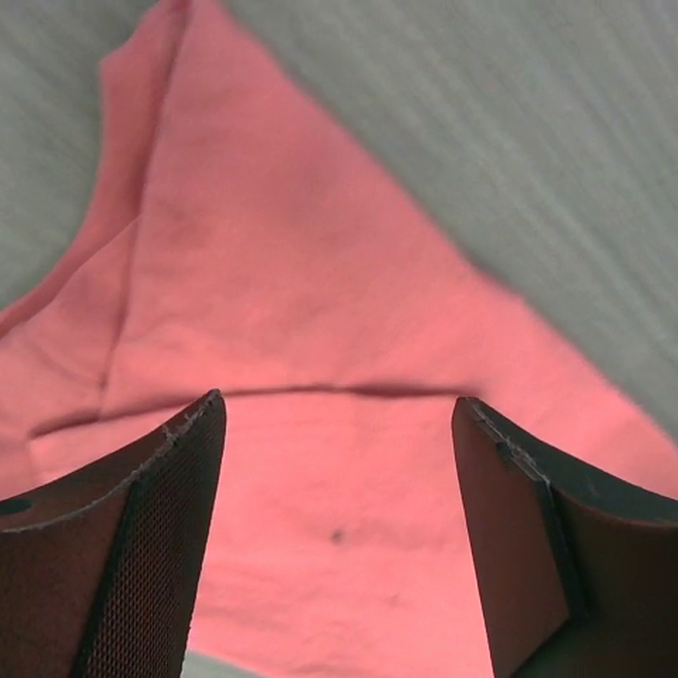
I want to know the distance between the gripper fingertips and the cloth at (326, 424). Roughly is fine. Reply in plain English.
Measured at the fingertips, my distance to the cloth at (326, 424) is 4 inches.

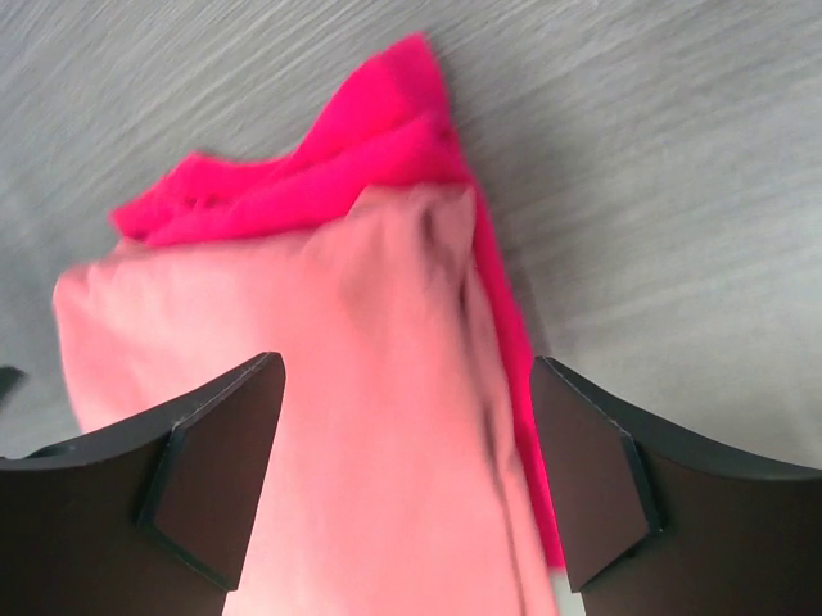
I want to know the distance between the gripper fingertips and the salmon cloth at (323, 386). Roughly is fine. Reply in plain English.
Measured at the fingertips, my distance to the salmon cloth at (323, 386) is 3 inches.

